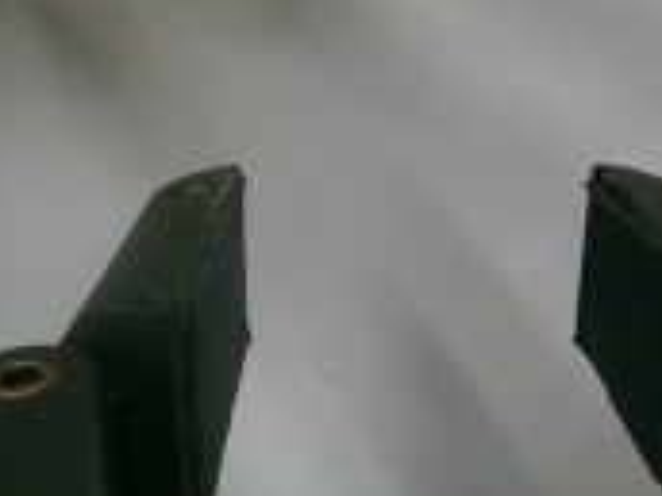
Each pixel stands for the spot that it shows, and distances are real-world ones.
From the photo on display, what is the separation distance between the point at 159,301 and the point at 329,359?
8.9cm

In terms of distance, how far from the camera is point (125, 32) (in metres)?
0.226

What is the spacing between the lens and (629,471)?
137 millimetres

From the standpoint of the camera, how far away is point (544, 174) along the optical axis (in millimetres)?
172

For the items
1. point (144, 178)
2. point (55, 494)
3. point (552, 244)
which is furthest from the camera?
point (144, 178)

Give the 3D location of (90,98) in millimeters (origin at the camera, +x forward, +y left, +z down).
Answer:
(215, 61, -39)

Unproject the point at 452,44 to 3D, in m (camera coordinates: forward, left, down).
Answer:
(0.199, -0.029, -0.049)

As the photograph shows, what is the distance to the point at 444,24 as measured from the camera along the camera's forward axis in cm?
20.3

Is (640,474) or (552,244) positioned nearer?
(640,474)

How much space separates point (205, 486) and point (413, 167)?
4.46 inches

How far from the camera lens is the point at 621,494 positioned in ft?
0.444

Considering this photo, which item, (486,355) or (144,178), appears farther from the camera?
(144,178)

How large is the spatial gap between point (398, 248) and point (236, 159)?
1.84 inches

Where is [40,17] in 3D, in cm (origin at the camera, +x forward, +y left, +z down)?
(23.7, 8.2, -6.6)

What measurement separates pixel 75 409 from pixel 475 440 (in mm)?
94

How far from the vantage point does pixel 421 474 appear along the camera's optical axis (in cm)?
14.4

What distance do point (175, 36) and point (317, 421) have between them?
0.117 meters

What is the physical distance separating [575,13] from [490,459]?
0.365ft

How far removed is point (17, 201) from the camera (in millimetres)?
200

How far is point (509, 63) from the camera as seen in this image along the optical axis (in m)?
0.191

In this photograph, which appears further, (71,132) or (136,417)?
(71,132)

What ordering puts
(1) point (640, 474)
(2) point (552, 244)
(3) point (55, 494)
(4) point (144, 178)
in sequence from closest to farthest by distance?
(3) point (55, 494) < (1) point (640, 474) < (2) point (552, 244) < (4) point (144, 178)

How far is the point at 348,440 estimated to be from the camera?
15.1 centimetres
